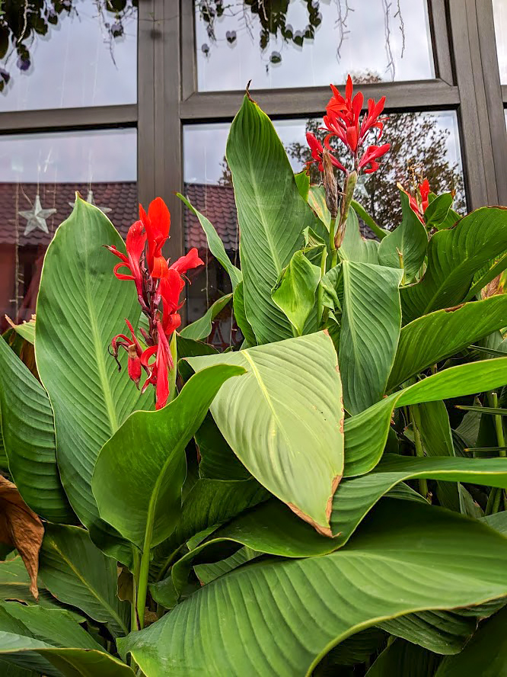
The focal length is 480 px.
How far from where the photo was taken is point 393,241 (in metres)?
0.74

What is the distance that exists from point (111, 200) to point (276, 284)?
1062 mm

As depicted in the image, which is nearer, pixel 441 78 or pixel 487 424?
pixel 487 424

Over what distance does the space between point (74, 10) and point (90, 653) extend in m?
1.88

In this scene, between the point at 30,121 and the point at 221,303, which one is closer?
the point at 221,303

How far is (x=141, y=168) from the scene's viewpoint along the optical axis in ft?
4.68

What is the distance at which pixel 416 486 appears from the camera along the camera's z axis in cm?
68

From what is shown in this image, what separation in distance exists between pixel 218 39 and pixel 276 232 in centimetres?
119

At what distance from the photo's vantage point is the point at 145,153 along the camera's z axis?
1432 millimetres

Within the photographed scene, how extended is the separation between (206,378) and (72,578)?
1.08ft

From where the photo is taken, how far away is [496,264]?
0.66m

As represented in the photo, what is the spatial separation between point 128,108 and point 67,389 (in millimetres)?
1246

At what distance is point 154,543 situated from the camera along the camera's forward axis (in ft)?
1.37

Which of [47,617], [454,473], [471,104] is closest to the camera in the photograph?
[454,473]

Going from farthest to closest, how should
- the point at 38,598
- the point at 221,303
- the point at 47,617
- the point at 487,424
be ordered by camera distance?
the point at 221,303 > the point at 487,424 > the point at 38,598 > the point at 47,617

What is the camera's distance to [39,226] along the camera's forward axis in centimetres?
148

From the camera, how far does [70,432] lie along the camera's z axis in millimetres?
450

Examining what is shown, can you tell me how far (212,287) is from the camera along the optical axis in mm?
1419

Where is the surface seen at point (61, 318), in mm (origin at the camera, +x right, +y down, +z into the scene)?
(-197, -21, 494)

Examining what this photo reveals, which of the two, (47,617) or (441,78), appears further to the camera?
(441,78)

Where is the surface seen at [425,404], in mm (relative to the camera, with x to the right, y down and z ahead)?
(203, 77, 566)

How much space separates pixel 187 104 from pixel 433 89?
2.42ft

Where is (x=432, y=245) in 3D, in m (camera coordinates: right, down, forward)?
(0.24, -0.12, 0.64)
